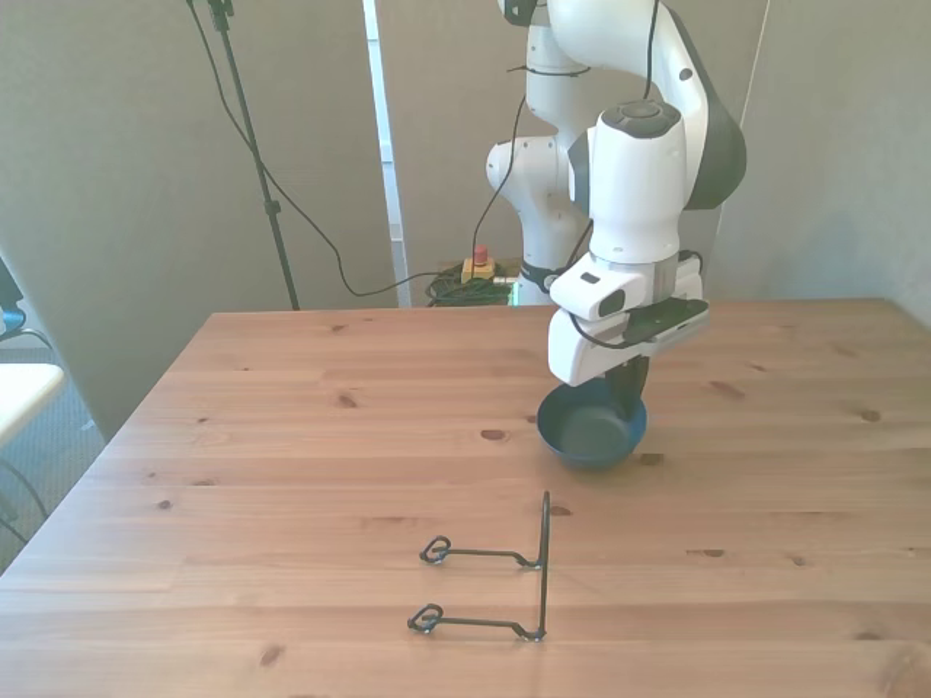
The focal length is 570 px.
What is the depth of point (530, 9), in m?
0.802
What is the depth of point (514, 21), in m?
0.827
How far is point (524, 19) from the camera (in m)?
0.819
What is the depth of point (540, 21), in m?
0.825
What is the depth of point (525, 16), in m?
0.812
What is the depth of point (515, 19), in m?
0.822
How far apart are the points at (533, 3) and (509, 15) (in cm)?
3.8
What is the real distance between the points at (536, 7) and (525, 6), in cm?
1.9
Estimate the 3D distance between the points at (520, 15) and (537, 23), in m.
0.037
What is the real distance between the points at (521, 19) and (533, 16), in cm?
1.7
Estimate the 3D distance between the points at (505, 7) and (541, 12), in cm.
5.2
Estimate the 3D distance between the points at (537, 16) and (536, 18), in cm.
0.3
